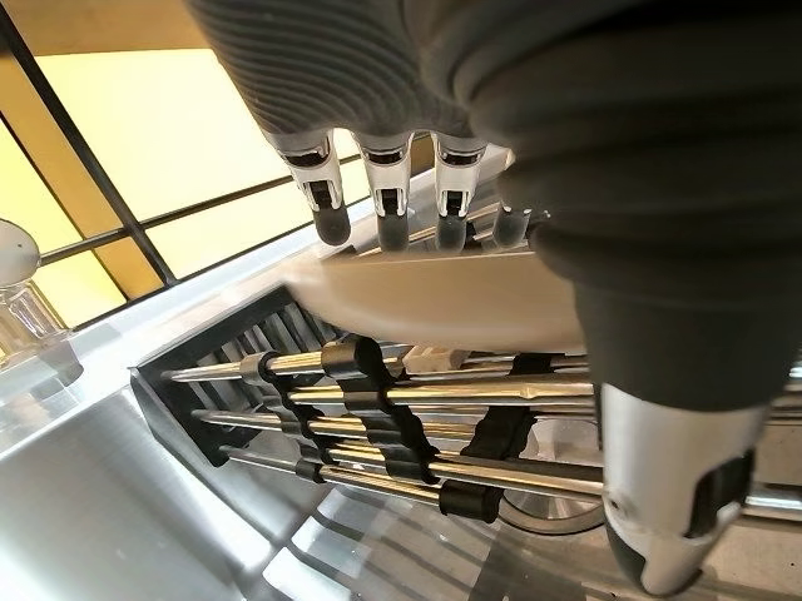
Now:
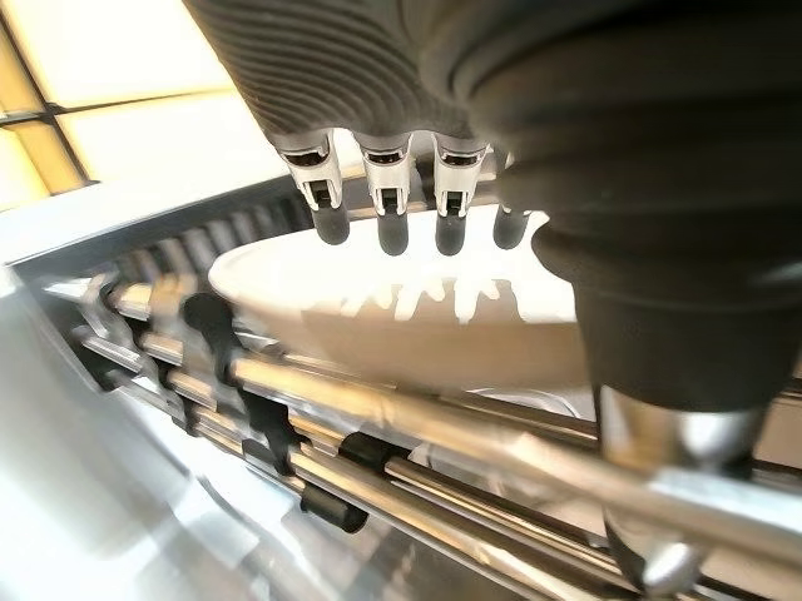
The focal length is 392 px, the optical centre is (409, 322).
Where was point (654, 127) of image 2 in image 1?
on the gripper
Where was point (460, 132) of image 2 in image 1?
on the gripper
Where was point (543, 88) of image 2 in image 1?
on the gripper
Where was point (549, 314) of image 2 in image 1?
hidden
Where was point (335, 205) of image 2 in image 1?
on the gripper
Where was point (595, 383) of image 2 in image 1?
on the gripper
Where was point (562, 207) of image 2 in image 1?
on the gripper
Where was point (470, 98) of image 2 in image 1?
on the gripper
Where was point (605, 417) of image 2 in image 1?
on the gripper
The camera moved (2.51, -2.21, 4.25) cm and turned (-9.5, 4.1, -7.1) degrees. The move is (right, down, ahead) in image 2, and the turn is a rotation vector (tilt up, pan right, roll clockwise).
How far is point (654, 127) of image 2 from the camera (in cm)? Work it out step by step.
In image 1: it moves with the camera, so can't triangulate
Depth by eye ≈ 4.6 cm
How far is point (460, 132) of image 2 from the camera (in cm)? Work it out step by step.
In image 1: it moves with the camera, so can't triangulate
Depth by eye ≈ 8.6 cm
